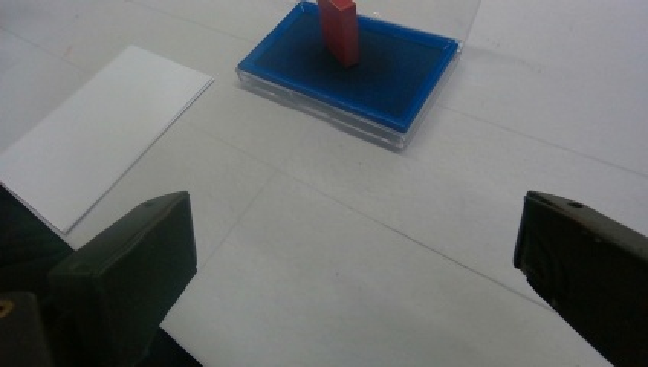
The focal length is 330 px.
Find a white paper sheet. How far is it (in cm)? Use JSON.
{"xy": [63, 164], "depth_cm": 24.0}
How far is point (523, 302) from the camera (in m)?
0.157
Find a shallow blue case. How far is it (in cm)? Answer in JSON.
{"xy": [379, 90], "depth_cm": 21.1}
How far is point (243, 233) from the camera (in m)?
0.193
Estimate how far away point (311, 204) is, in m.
0.197
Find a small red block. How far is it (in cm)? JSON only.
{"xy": [338, 16], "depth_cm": 19.2}
